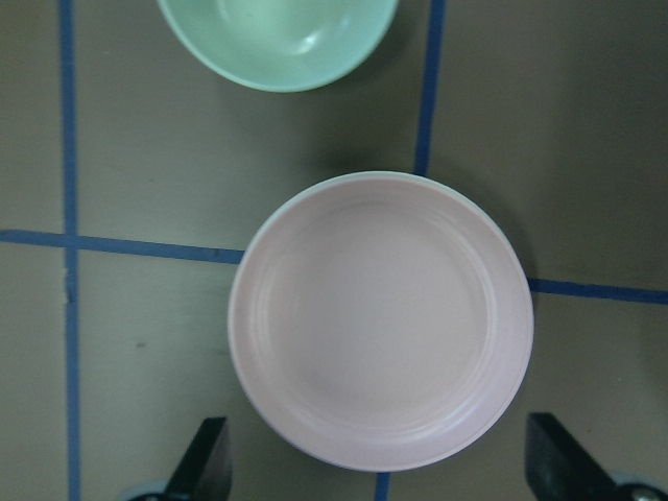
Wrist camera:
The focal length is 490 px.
Distance of the spot at (256, 433) relative to the pink plate at (381, 317), in m? -> 0.138 m
What is the distance between the camera and the spot at (532, 22), in m? -> 0.317 m
Depth of the pink plate at (381, 317) from the viewer, in m? -> 0.350 m
Give an estimate of the distance between the spot at (532, 22) and the spot at (287, 89). In m, please. -> 0.166 m
